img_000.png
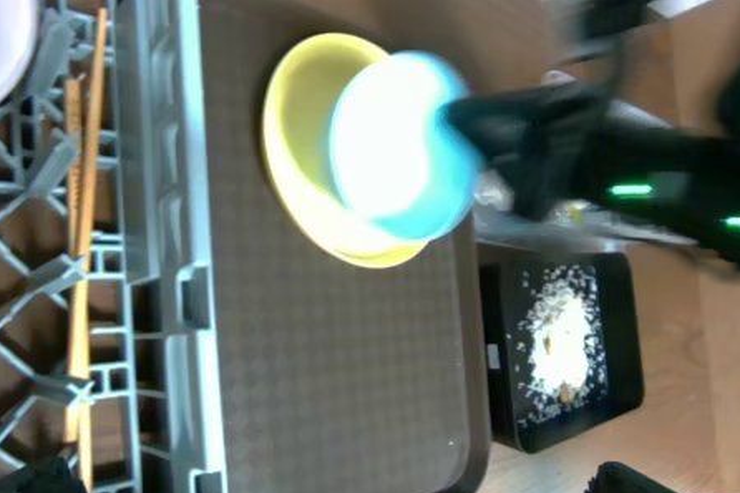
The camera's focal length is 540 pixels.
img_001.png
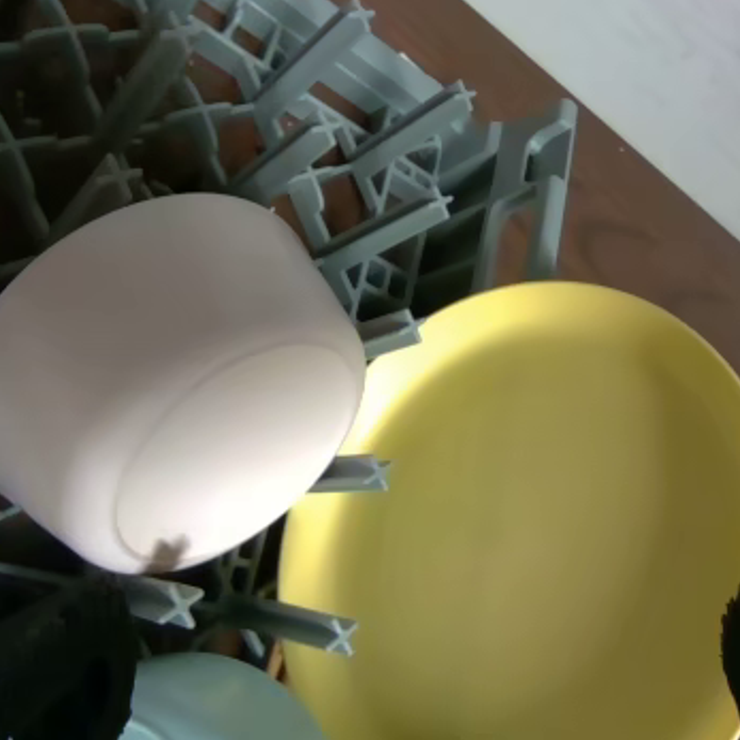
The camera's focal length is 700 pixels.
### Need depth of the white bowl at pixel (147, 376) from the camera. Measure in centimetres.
16.3 cm

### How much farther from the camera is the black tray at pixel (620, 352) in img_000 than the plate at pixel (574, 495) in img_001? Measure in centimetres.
41.7 cm

